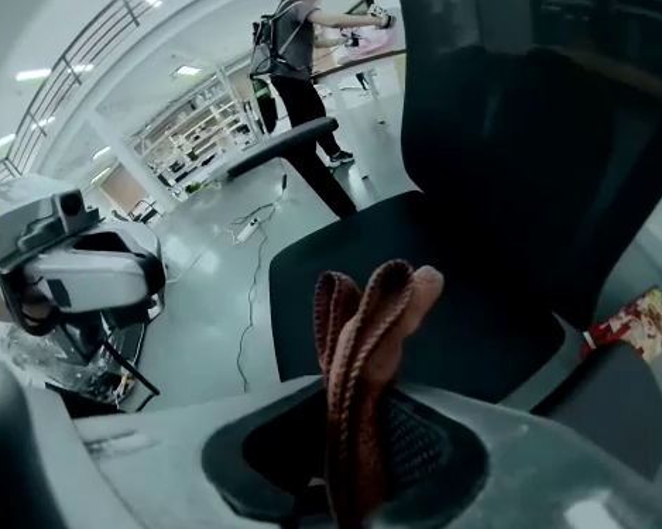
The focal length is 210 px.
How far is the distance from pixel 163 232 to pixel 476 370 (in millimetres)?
3779

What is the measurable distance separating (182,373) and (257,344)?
0.594 meters

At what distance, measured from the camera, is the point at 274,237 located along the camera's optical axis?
1.461 m

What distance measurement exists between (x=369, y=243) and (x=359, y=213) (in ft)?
0.351

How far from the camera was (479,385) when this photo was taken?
225 mm

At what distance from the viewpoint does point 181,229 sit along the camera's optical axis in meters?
2.452

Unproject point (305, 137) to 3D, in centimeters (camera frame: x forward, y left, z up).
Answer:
(39.0, 5.3, 25.1)

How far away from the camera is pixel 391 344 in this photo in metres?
0.084

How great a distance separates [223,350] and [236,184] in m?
2.231

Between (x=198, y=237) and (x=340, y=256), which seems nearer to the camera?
(x=340, y=256)

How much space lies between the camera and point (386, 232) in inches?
18.27

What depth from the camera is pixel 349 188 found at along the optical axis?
58.62 inches

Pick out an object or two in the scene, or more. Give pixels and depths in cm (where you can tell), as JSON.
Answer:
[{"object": "person", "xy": [297, 30]}, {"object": "reddish-brown cloth", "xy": [371, 326], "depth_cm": 8.6}, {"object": "chair seat", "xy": [333, 263], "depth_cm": 46.3}]

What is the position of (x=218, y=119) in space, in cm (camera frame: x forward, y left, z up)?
(309.0, 196.1, 247.4)

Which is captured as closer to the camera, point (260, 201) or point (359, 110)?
point (260, 201)

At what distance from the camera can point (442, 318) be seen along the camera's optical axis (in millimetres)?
304

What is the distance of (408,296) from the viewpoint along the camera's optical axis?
8.7 centimetres

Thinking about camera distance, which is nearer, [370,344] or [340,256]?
[370,344]
